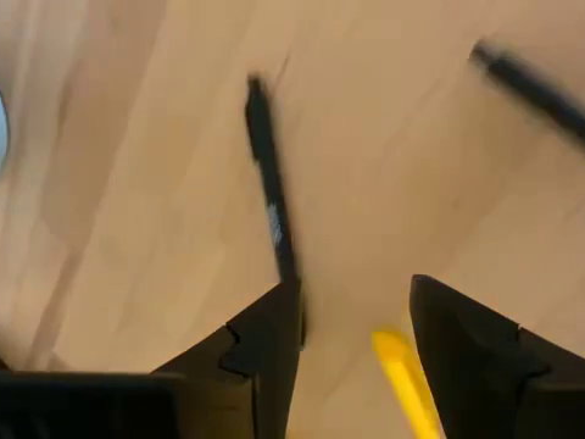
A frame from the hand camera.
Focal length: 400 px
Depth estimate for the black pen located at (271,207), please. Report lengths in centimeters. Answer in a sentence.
The camera is separated from the black pen located at (271,207) by 21.2 cm.

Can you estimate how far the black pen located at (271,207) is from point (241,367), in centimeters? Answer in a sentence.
The 3D distance between point (241,367) and the black pen located at (271,207) comes to 15.6 cm.

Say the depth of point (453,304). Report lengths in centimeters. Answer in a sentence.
The range from the camera to point (453,304) is 8.3 cm.

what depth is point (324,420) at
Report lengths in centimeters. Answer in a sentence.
The range from the camera to point (324,420) is 23.4 cm.

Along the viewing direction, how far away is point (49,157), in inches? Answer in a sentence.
The estimated depth of point (49,157) from the camera is 11.0 in.

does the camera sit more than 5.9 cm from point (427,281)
yes

